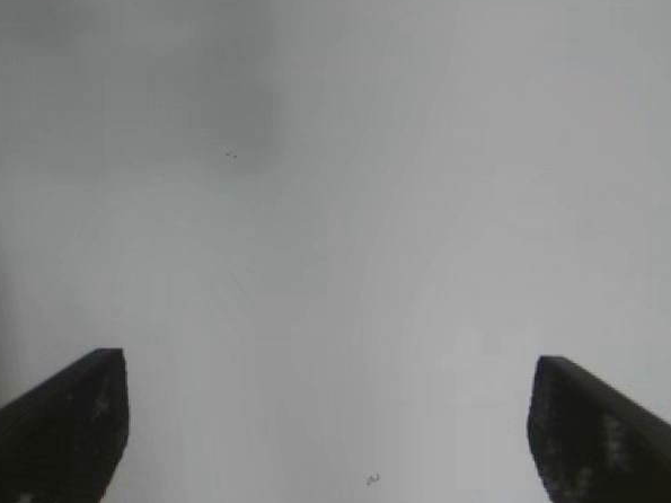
camera to the surface at [135, 307] distance pls
=> 29.9cm from the camera.
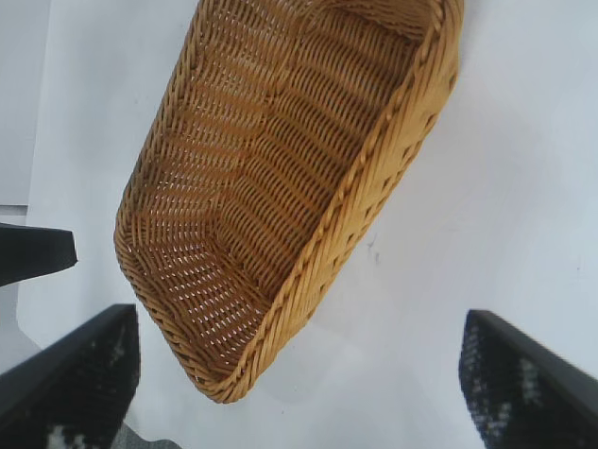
camera to the surface at [541, 251] distance pls
=> 26.5cm from the camera.
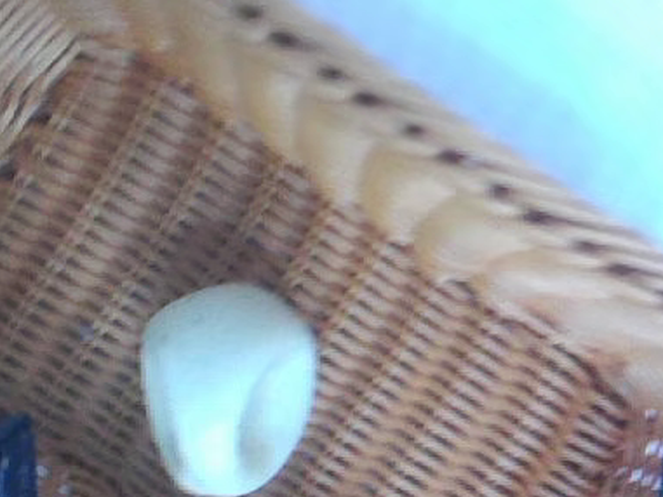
camera to the surface at [225, 322] distance pls
=> 26.5cm from the camera.
